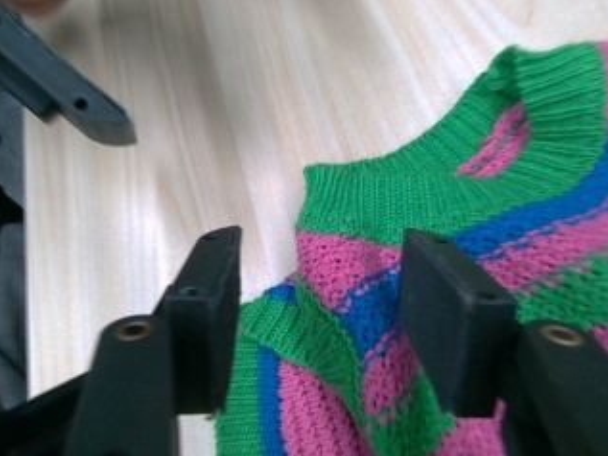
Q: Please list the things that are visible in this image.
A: A striped knitted garment, a pale wood-grain surface, black gripper jaws and a dark, narrow object with a rounded tip are visible.
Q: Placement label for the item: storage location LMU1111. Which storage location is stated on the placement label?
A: The stated storage location is LMU1111.
Q: Depth difference? the sweater at (545, 179) vs. the point at (112, 127).
A: 48 millimeters
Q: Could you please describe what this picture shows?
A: The picture shows a knitted garment with green, pink and blue stripes lying on a pale wood-grain surface, with the black jaws of a gripper in the foreground and another dark object at the upper left.
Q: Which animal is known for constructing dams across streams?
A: The beaver.
